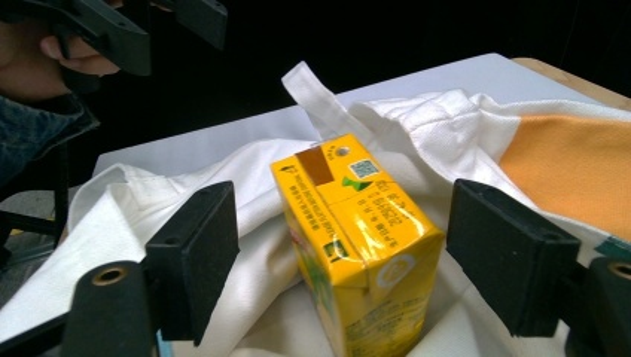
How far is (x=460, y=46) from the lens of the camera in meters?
1.240

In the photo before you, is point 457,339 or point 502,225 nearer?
point 502,225

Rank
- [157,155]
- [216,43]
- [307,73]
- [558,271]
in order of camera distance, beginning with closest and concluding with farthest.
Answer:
[558,271] → [216,43] → [307,73] → [157,155]

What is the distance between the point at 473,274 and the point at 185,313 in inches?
2.91

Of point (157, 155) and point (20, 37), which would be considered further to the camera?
point (157, 155)

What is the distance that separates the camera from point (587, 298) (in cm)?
6.1

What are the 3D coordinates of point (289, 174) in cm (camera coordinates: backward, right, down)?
(-13.2, -1.0, -0.1)

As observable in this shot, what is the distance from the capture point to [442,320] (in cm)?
15.5

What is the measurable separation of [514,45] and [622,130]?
1331 millimetres

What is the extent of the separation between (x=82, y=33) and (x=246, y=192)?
0.118 meters

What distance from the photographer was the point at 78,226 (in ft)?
0.493

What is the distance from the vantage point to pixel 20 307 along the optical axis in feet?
0.394

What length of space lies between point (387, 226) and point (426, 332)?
89 millimetres

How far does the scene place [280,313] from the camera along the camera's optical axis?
0.198 metres

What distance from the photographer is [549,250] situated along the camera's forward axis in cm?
6.5

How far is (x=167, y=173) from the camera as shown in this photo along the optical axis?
0.326 m

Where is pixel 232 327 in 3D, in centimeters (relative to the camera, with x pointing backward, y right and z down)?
(-16.5, -4.2, 7.7)

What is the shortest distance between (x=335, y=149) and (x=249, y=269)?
8.4 cm

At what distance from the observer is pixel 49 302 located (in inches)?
4.64

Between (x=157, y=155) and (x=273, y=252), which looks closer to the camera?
(x=273, y=252)

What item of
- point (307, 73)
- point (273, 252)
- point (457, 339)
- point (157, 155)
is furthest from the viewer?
point (157, 155)

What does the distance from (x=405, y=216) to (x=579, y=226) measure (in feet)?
0.184

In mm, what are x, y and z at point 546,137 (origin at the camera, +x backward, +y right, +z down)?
(-158, 114, -20)
